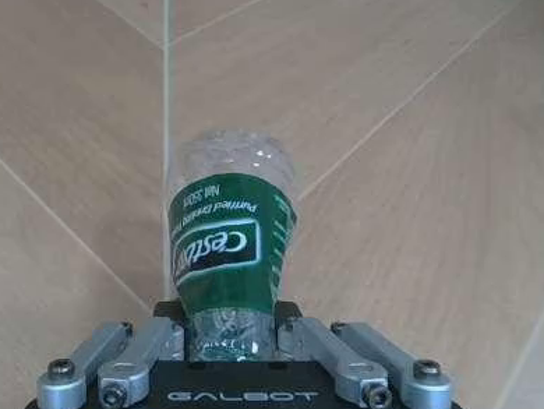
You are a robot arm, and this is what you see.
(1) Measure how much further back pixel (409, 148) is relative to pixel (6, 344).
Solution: 15.3 centimetres
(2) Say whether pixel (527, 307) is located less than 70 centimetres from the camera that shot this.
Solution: yep
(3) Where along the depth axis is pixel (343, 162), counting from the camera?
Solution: 34.7 centimetres
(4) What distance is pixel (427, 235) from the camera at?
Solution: 33.2 centimetres
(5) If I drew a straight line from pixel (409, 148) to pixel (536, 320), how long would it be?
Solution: 12.6 centimetres
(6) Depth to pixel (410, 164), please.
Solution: 36.6 centimetres
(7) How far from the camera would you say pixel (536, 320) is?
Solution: 32.0 centimetres
